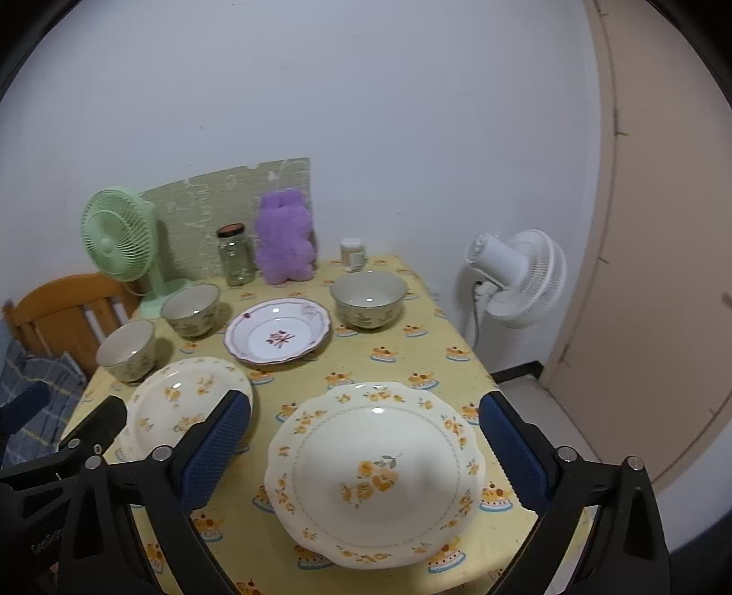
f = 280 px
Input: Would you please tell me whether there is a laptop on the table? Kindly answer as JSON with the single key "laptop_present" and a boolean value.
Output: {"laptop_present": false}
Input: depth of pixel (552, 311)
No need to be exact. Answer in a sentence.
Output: Seen from the camera, pixel (552, 311) lies at a depth of 1.03 metres.
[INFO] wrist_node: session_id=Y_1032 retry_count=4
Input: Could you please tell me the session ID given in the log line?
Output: Y_1032
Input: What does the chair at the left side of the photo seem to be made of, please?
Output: The chair seems to be made of wood.
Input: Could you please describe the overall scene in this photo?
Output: A table with a yellow patterned cloth holds several floral plates and bowls, along with a glass jar, a small white container, a purple plush-like object and a green fan. A white fan stands beyond the table on the right, near a closed beige door. A wooden chair is partly visible on the left, and dark gripper fingers appear in the foreground.
